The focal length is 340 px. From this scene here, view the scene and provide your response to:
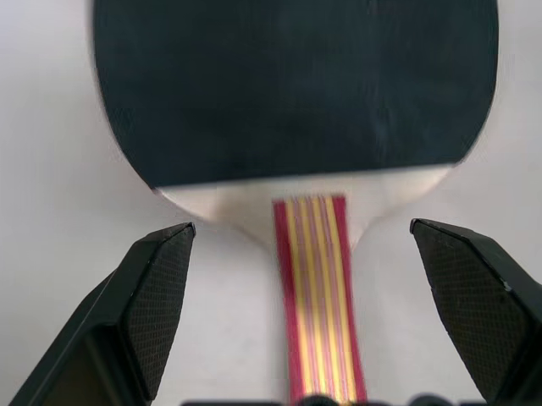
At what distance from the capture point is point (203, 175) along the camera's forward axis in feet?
0.46

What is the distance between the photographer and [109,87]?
136 millimetres

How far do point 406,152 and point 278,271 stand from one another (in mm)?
77

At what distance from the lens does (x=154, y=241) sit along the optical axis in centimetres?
7.9

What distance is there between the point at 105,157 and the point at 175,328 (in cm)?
8.6

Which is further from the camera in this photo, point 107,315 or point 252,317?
point 252,317

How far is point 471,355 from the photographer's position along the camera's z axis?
7.5 centimetres

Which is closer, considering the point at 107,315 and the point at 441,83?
the point at 107,315

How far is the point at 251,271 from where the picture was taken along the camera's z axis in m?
0.14

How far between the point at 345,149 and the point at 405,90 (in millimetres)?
37

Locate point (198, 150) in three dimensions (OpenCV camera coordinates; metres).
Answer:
(-0.028, -0.022, 0.140)

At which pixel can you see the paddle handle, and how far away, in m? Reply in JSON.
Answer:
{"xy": [317, 296], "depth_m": 0.124}

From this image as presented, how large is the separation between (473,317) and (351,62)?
0.360 feet

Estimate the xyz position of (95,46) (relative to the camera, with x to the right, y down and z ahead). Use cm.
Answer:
(-7.0, -6.3, 13.4)

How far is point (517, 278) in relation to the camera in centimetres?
6.6

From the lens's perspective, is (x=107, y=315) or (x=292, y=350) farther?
(x=292, y=350)

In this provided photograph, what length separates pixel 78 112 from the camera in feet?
0.46

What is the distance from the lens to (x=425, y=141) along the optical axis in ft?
0.49
